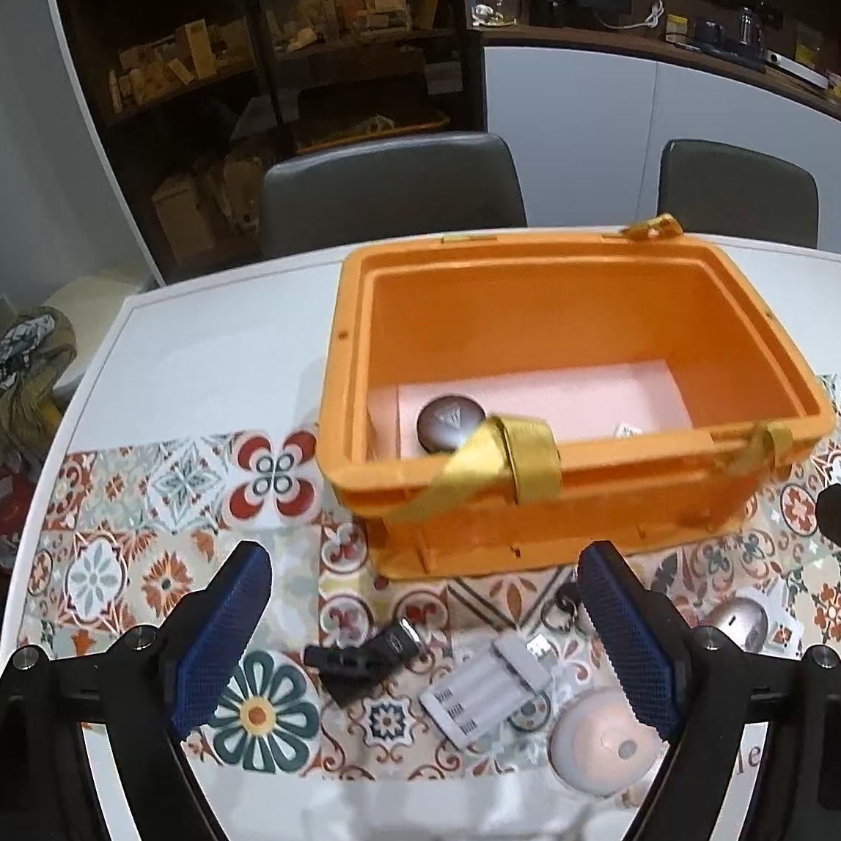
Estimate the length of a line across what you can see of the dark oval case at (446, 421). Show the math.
Physical size ≈ 5.4 cm
Edges: (421, 447), (470, 398)
Size in pixels = √((470 − 421)² + (447 − 398)²) = 69 px
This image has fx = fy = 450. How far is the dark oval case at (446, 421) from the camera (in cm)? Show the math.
Depth = focal length × physical size ÷ size in pixels = 450 × 5.4 ÷ 69 = 35.2 cm
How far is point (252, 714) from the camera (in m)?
0.251
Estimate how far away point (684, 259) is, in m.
0.295
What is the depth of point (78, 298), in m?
1.128
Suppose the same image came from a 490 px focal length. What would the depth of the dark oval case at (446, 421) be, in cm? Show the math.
Depth = focal length × physical size ÷ size in pixels = 490 × 5.4 ÷ 69 = 38.3 cm
